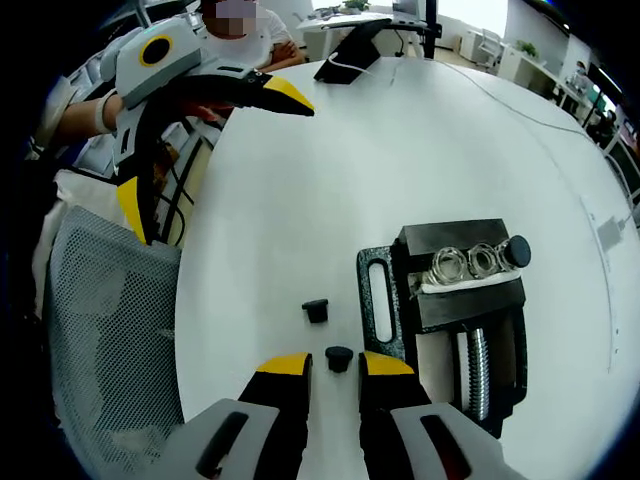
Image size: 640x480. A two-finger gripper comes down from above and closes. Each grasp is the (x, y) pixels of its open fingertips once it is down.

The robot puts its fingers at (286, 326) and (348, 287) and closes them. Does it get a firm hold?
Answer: Yes

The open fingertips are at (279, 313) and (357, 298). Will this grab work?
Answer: Yes

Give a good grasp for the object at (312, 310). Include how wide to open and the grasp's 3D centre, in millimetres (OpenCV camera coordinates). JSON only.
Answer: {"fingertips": [[306, 336], [332, 286]], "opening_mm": 41, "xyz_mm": [-8, 41, 148]}

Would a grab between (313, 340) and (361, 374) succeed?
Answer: Yes

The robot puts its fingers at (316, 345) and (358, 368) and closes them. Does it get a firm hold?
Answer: Yes

